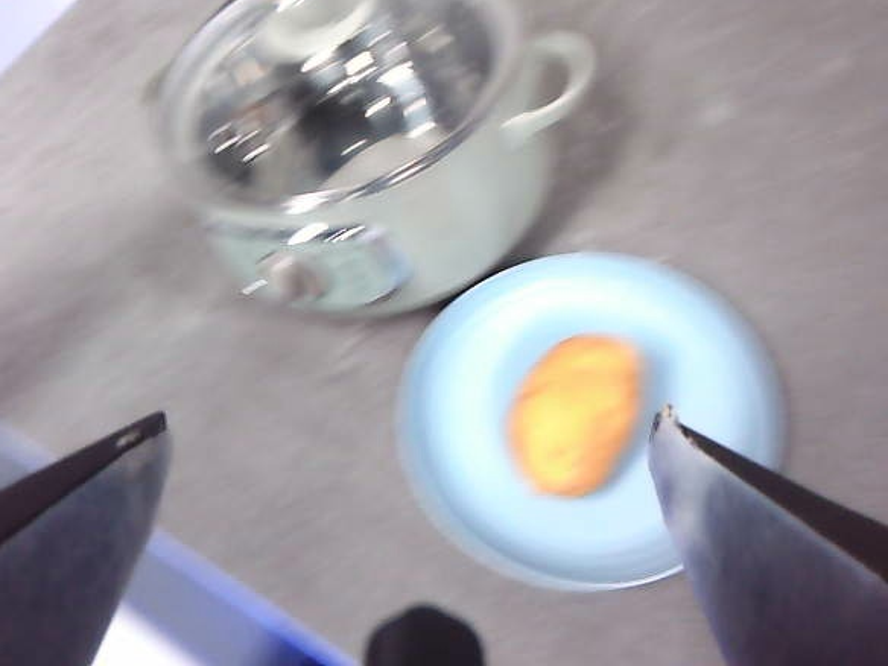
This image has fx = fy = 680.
[request] After rotating the image a quarter turn to the right, would the lid sit below or above the orange-brown potato?
[1] above
[2] below
[reply] 1
[request] If a sheet were pulled sideways across the picture so it covered the lid before the orange-brown potato, which side would it come from, right or left?
[1] left
[2] right
[reply] 1
[request] Which direction of camera yaw, right or left, would take the plate at [602, 540] farther from the middle of the image?
[1] left
[2] right
[reply] 1
[request] To spot the plate at [602, 540] near the beginning of an edge-to-edge sweep of the photo, should the sweep begin at the right or left edge?
[1] left
[2] right
[reply] 2
